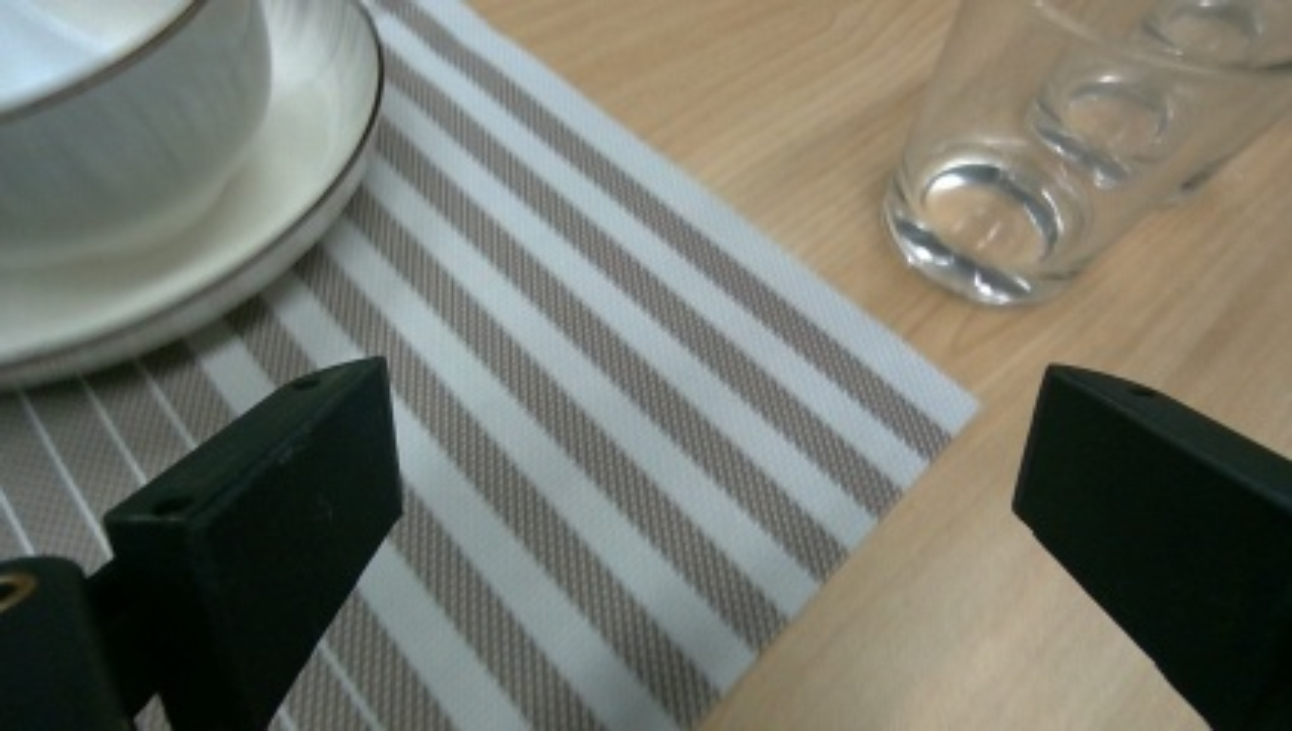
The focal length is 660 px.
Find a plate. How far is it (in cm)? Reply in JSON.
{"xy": [287, 169], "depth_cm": 20.5}
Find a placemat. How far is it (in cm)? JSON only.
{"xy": [610, 427], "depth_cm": 17.3}
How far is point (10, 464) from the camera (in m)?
0.16
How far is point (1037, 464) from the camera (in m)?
0.09
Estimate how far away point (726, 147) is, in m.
0.23
